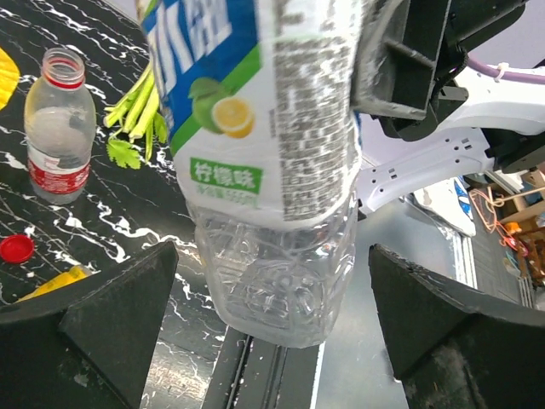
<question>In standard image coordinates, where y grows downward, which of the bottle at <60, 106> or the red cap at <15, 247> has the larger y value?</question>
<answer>the red cap</answer>
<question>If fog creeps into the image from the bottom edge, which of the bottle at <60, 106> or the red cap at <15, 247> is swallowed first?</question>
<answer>the red cap</answer>
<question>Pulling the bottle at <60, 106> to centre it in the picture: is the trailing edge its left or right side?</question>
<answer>left</answer>
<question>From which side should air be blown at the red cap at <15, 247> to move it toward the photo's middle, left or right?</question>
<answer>left</answer>
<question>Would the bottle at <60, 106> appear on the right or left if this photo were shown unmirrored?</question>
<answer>left</answer>
